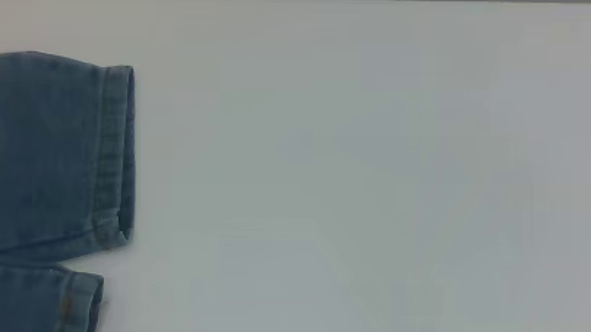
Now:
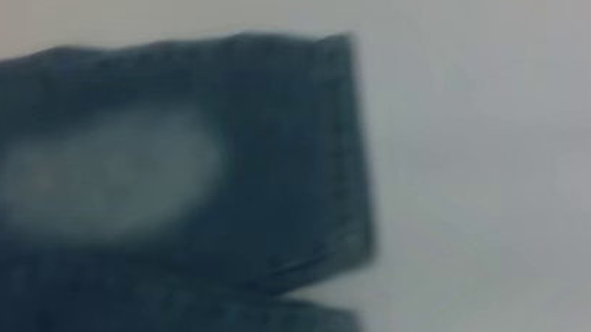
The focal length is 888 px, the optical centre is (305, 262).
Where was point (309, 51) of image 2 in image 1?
[89, 75]
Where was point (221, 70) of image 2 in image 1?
[1, 79]
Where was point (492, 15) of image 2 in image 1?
[258, 69]
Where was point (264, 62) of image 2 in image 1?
[44, 77]
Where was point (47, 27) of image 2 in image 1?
out of view
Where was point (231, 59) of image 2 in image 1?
[13, 71]
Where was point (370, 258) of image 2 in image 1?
[123, 241]
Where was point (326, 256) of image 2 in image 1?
[80, 235]
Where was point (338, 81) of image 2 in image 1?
[114, 100]
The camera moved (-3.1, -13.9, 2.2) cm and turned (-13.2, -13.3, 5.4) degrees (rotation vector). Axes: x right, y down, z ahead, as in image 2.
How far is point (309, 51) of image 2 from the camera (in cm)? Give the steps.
Same point in image 1: (89, 75)
Lens distortion: small
Without the rotation = (89, 75) rotated by (13.2, 13.3, -5.4) degrees = (264, -131)
Parallax in y = -131 - 51 = -182 px
Pixels from centre = -131 - 262 = -393 px
Depth = (focal length * move down - pixels from centre * move ahead) / parallax = (888 * (-13.9) - (-393) * 2.2) / (-182) = (-12343.2 - (-864.6)) / (-182) = -11478.6 / (-182) = 63.1 cm
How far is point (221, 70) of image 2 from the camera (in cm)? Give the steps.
Same point in image 1: (1, 79)
Lens distortion: small
Without the rotation = (1, 79) rotated by (13.2, 13.3, -5.4) degrees = (179, -111)
Parallax in y = -111 - 70 = -181 px
Pixels from centre = -111 - 262 = -373 px
Depth = (focal length * move down - pixels from centre * move ahead) / parallax = (888 * (-13.9) - (-373) * 2.2) / (-181) = (-12343.2 - (-820.6)) / (-181) = -11522.6 / (-181) = 63.7 cm
